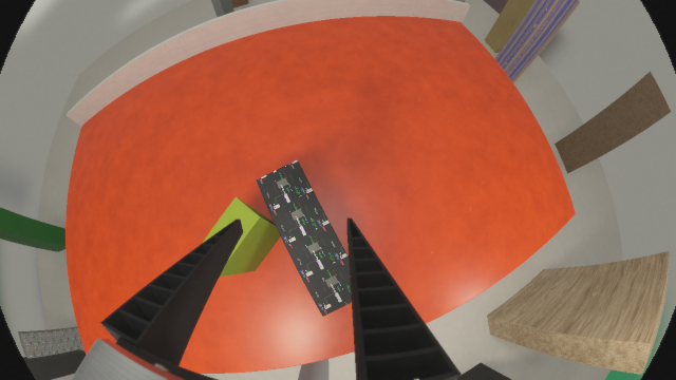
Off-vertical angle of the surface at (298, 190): 90 deg
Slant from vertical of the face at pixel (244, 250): 0 deg
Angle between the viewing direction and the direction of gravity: 17 deg
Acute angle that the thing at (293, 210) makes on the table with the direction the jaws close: 63 deg
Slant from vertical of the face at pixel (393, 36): 90 deg
